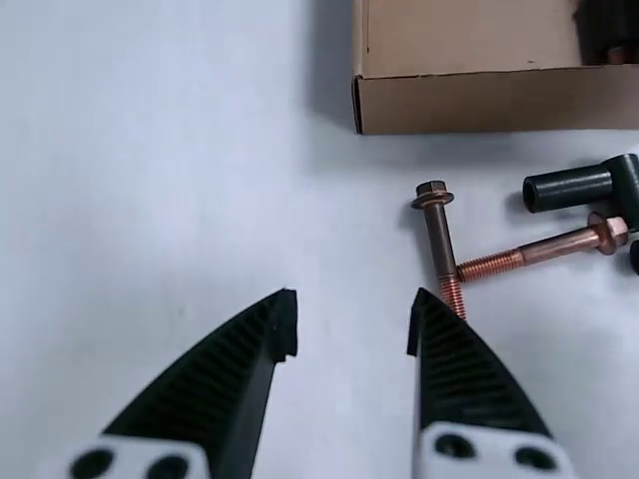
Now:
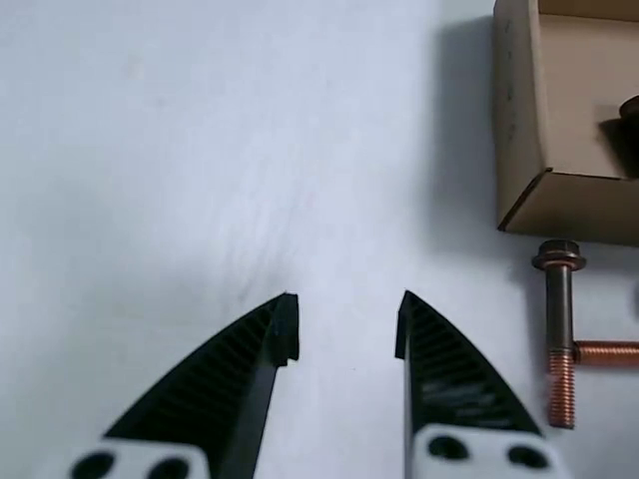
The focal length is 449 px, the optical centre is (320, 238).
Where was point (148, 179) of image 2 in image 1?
[70, 229]
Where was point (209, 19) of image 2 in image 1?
[80, 55]
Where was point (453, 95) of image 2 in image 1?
[320, 65]
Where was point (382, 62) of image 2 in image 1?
[250, 50]
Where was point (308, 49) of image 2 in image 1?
[178, 58]
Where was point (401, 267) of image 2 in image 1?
[308, 243]
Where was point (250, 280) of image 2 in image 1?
[183, 293]
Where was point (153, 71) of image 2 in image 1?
[44, 124]
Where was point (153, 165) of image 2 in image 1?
[70, 215]
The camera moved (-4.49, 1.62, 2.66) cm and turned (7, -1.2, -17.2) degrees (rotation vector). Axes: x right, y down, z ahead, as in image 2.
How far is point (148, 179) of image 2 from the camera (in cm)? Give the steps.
Match in image 1: (70, 229)
Lens distortion: small
Corrected for the turn = (70, 229) rotated by (-7, 1.2, 17.2) degrees = (89, 212)
Shift in x = 89 - 148 = -59 px
Pixels from centre = 89 - 320 = -231 px
Depth = (focal length · move right - pixels from centre · move ahead) / shift = (449 · (-4.49) - (-231) · 2.66) / (-59) = (-2016.01 - (-614.46)) / (-59) = -1401.55 / (-59) = 23.8 cm
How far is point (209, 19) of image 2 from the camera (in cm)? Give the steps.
Match in image 1: (80, 55)
Lens distortion: small
Corrected for the turn = (80, 55) rotated by (-7, 1.2, 17.2) degrees = (156, 60)
Shift in x = 156 - 209 = -53 px
Pixels from centre = 156 - 320 = -164 px
Depth = (focal length · move right - pixels from centre · move ahead) / shift = (449 · (-4.49) - (-164) · 2.66) / (-53) = (-2016.01 - (-436.24)) / (-53) = -1579.77 / (-53) = 29.8 cm
